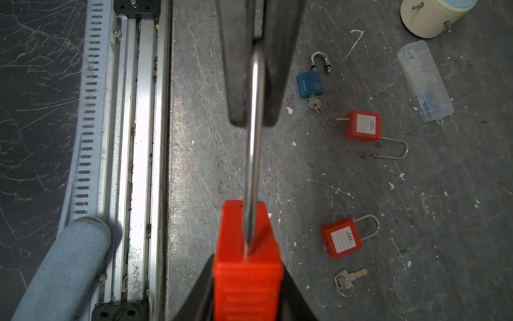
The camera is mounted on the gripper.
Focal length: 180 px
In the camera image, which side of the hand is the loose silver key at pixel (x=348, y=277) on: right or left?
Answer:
right
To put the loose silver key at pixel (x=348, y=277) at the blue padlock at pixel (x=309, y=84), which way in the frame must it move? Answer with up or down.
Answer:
up
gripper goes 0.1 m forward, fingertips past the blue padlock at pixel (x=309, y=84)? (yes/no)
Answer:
No.
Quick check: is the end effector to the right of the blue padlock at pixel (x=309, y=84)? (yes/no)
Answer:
No.
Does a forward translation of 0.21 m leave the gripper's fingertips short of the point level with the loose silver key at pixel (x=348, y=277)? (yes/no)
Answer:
No.
